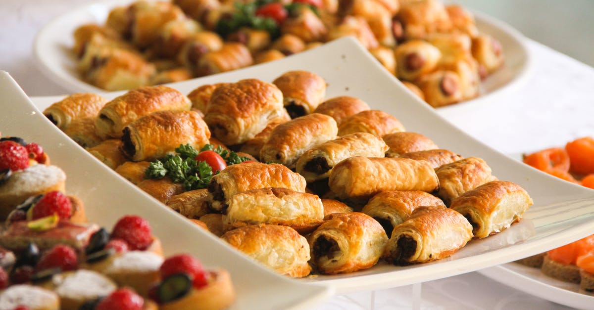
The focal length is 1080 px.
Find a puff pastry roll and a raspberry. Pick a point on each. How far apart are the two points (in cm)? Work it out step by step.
Puff pastry roll: at (380, 176), depth ≈ 68.1 cm
Raspberry: at (58, 259), depth ≈ 49.4 cm
Offset in the image plane ≈ 16.5 cm
Depth offset = 68.1 - 49.4 = 18.7 cm
Straight-line distance = √(offset in the image plane² + depth offset²) = √(16.5² + 18.7²) = 24.9 cm
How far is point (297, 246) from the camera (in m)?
0.609
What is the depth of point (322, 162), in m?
0.692
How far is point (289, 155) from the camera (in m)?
0.703
